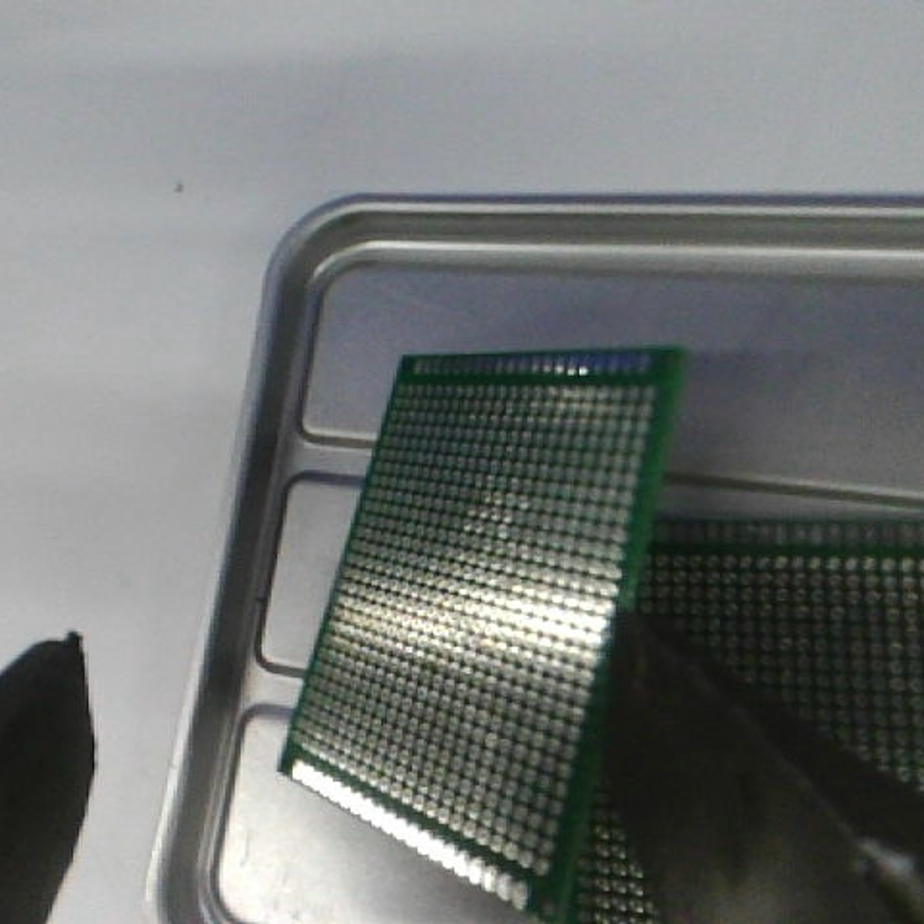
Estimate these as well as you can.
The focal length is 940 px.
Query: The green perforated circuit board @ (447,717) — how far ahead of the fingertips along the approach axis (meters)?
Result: 0.013 meters
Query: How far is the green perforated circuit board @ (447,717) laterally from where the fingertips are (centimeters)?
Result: Right by 1.4 centimeters
